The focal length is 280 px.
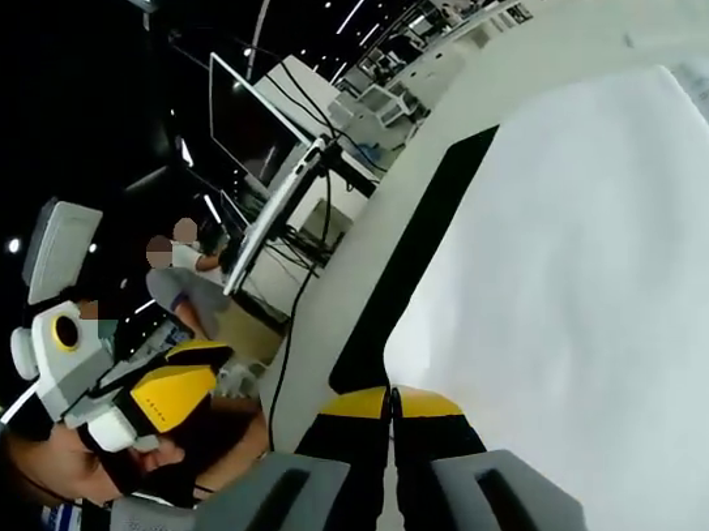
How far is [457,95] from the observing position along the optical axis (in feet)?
1.50

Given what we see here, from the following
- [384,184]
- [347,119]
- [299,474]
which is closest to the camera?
[299,474]

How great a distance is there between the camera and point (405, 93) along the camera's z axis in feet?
8.45

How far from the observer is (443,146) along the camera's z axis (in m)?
0.35

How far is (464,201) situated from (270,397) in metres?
0.34

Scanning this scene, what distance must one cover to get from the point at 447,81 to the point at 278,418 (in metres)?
2.65

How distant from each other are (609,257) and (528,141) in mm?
154

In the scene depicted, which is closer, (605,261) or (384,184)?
(605,261)

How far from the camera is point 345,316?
0.955 feet

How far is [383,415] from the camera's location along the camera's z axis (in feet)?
0.28

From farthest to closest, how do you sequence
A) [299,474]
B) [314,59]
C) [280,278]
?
[314,59] > [280,278] > [299,474]

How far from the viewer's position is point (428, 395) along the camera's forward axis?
94 mm

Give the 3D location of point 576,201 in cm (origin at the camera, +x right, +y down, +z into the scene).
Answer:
(12.9, -3.9, 12.0)

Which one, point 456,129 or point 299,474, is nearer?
point 299,474

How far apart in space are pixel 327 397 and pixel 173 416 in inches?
6.18

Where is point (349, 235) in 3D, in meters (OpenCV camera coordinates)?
(-0.009, -0.049, 0.447)

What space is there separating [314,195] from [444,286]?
73.68 inches

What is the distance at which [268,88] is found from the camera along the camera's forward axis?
11.845 feet

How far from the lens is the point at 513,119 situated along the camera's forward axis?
23.3cm

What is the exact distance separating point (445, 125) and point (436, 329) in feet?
1.22

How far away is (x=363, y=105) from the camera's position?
2963 millimetres

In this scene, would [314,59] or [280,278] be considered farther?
[314,59]

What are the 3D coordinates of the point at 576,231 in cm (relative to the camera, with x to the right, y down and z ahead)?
(11.8, -1.9, 11.2)
